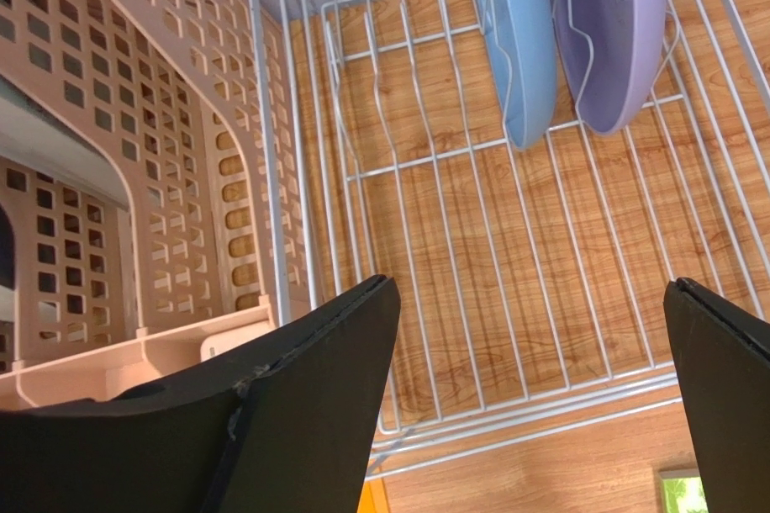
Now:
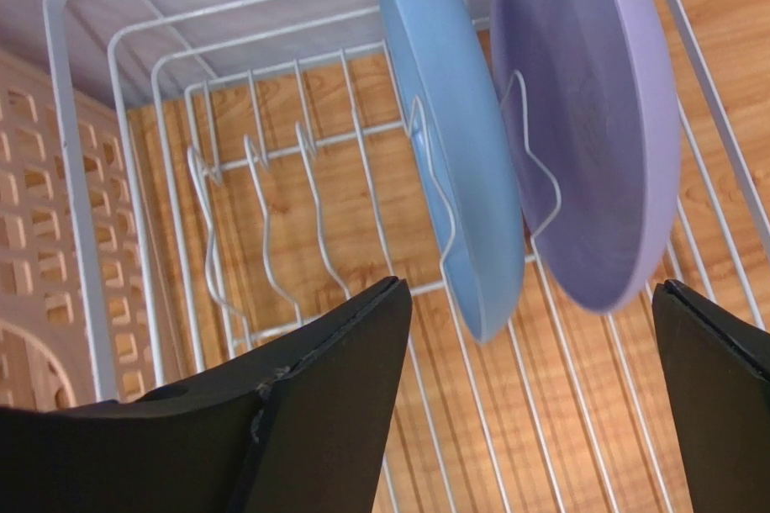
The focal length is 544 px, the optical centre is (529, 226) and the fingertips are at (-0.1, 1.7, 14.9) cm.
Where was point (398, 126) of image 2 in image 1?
[476, 28]
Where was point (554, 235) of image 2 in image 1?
[591, 93]
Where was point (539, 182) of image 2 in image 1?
[578, 51]
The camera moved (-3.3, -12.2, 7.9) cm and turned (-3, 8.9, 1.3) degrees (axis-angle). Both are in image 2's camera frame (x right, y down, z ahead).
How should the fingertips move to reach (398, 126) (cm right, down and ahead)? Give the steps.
Match in image 1: (476, 28)
Lens distortion: small
Without the rotation = (476, 28) rotated by (3, -8.9, -1.3) degrees = (381, -9)
Parallax in y = -9 − 126 = -135 px
Pixels from centre = -9 − 226 = -235 px
Depth = (focal length × move down − pixels from centre × move ahead) / parallax = (544 × (-12.2) − (-235) × 7.9) / (-135) = (-6636.8 − (-1856.5)) / (-135) = -4780.3 / (-135) = 35.4 cm
Right of the camera = (x − centre x) × depth / focal length = (398 − 529) × 35.4 / 544 = -8.5 cm
Down from the camera = (y − centre y) × depth / focal length = (126 − 226) × 35.4 / 544 = -6.5 cm
From the fingertips = (right, down, depth) − fingertips = (-8.5, -6.5, 35.4) − (-0.1, 1.7, 14.9) = (-8.4, -8.2, 20.5) cm
Would closing now pinch that exact spot? no
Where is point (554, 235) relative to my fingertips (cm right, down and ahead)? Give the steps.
Match in image 1: (591, 93)
Lens distortion: small
Without the rotation = (591, 93) rotated by (3, -8.9, -1.3) degrees = (503, 63)
Parallax in y = 63 − 235 = -172 px
Pixels from centre = 63 − 226 = -163 px
Depth = (focal length × move down − pixels from centre × move ahead) / parallax = (544 × (-12.2) − (-163) × 7.9) / (-172) = (-6636.8 − (-1287.7)) / (-172) = -5349.1 / (-172) = 31.1 cm
Right of the camera = (x − centre x) × depth / focal length = (554 − 529) × 31.1 / 544 = 1.4 cm
Down from the camera = (y − centre y) × depth / focal length = (235 − 226) × 31.1 / 544 = 0.5 cm
From the fingertips = (right, down, depth) − fingertips = (1.4, 0.5, 31.1) − (-0.1, 1.7, 14.9) = (1.5, -1.2, 16.2) cm
Would closing now pinch that exact spot? no
